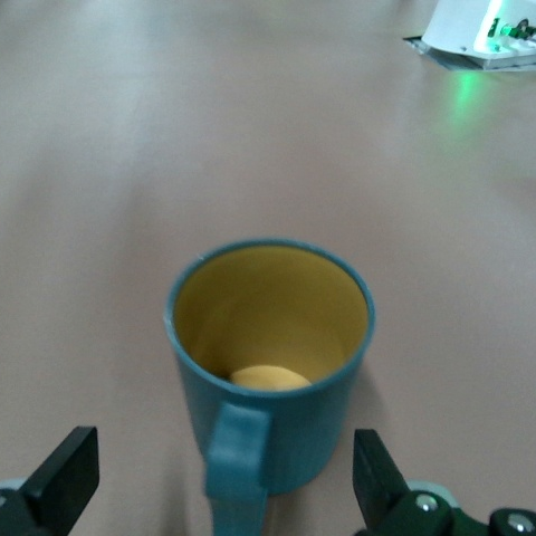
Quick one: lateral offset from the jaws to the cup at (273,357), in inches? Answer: 0.8 in to the right
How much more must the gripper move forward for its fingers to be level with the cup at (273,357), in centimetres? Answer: ~8.9 cm
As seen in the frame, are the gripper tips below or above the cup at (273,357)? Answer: below
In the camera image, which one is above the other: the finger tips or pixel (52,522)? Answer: the finger tips
